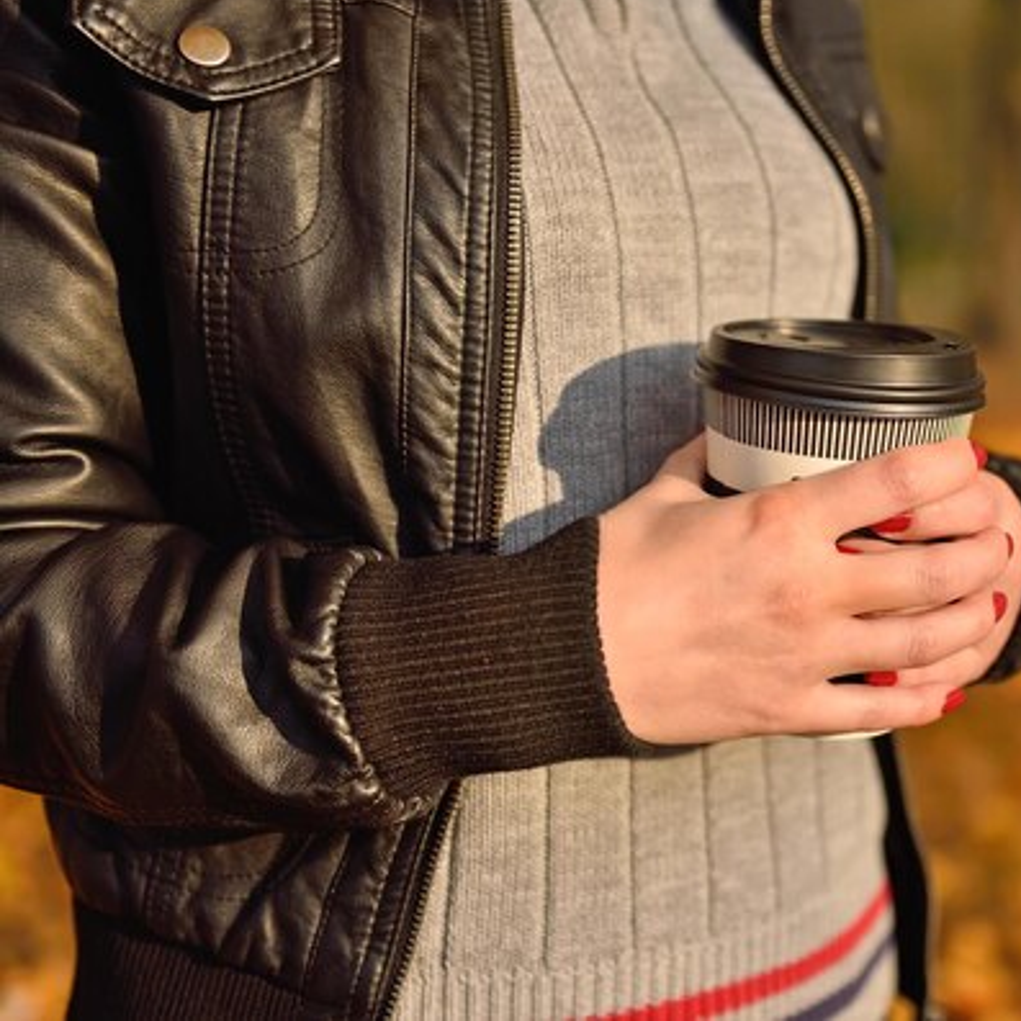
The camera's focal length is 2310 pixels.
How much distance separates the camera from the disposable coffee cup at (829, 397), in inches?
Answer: Roughly 28.7 inches.
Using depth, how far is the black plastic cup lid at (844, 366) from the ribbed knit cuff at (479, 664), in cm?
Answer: Roughly 14.7 centimetres.
